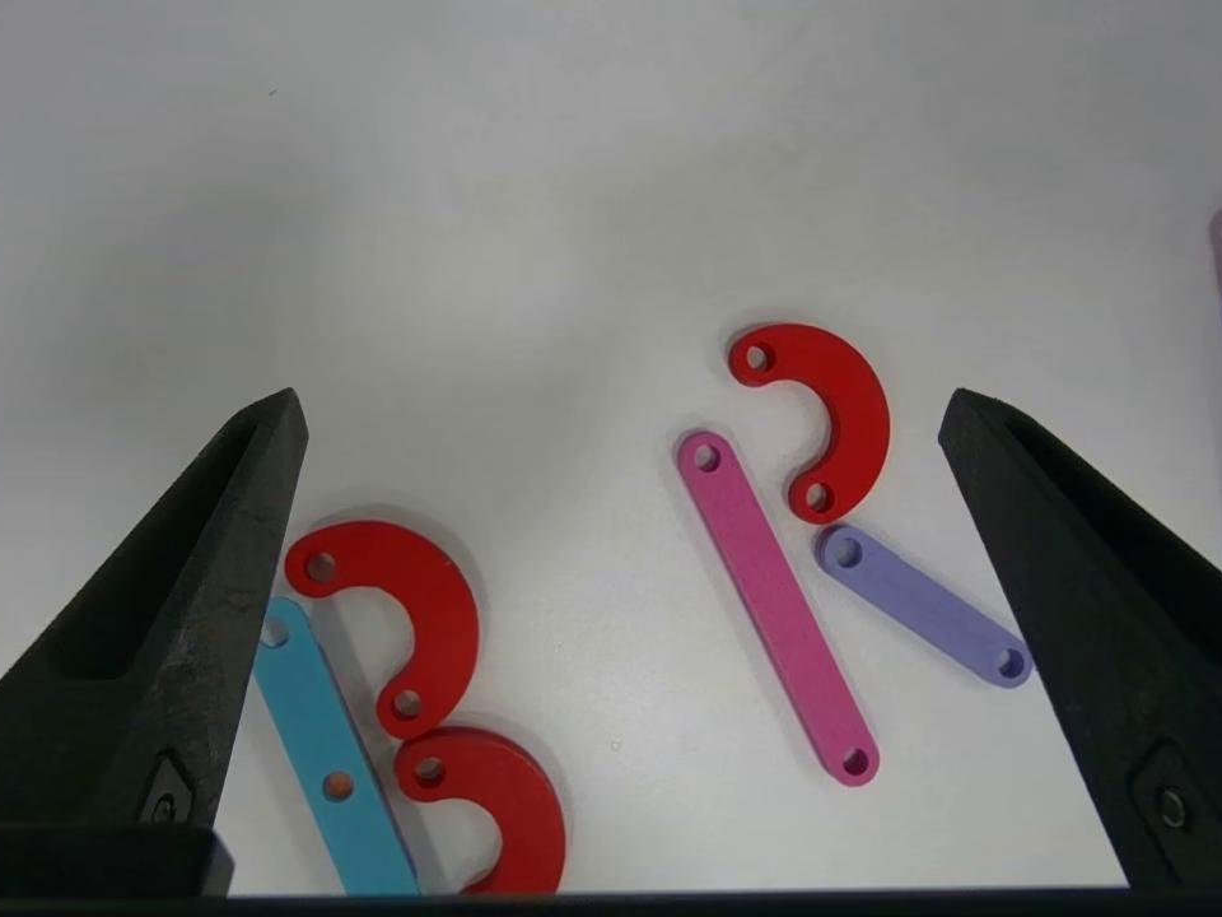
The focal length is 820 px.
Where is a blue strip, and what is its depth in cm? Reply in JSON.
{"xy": [294, 670], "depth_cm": 24.7}
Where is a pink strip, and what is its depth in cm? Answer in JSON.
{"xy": [707, 462], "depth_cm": 27.5}
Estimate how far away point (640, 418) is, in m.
0.273
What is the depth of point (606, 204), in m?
0.273
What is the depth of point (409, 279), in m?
0.265
